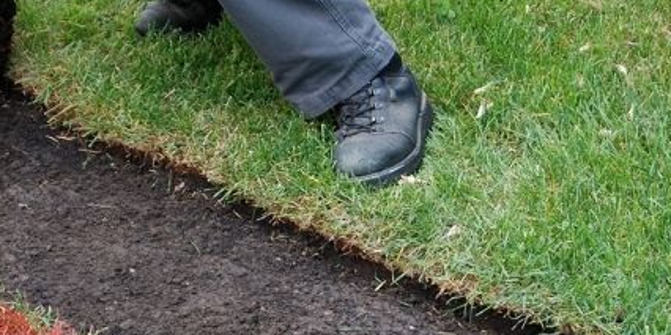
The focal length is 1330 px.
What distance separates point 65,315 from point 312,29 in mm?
973

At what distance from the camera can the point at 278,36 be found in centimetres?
340

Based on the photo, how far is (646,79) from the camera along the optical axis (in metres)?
3.81

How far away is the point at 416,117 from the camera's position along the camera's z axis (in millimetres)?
3530

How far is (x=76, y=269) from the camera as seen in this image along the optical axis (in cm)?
318

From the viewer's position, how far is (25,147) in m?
3.67

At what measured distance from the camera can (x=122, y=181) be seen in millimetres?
3549

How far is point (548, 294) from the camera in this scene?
308cm

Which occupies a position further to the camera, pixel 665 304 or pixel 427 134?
pixel 427 134

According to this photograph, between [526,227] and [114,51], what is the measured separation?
4.80 ft

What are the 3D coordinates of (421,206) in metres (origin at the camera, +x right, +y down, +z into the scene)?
(0.21, 0.10, 3.32)

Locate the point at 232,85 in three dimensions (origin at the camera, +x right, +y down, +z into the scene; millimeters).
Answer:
(-297, -236, 3818)

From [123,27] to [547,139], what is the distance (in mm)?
1410

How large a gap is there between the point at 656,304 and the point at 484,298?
38cm

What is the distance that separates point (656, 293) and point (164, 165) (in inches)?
52.9

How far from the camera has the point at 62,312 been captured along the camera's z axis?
9.95 ft

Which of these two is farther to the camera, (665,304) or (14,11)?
(14,11)

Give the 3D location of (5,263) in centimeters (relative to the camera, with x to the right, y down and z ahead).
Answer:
(-80, 23, 318)

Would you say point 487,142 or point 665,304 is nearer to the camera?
point 665,304

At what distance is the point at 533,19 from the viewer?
4136 mm

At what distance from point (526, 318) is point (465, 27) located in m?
1.26
